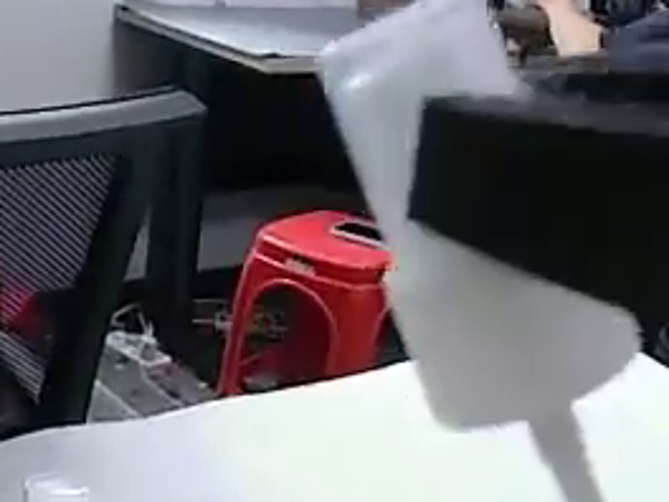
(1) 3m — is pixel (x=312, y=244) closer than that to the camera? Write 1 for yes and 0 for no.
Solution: 1
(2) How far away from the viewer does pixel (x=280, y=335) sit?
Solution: Maybe 2.05m.
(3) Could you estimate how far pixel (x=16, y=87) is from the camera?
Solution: That's 2.20m.
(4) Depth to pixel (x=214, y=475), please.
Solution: Close to 0.61m.
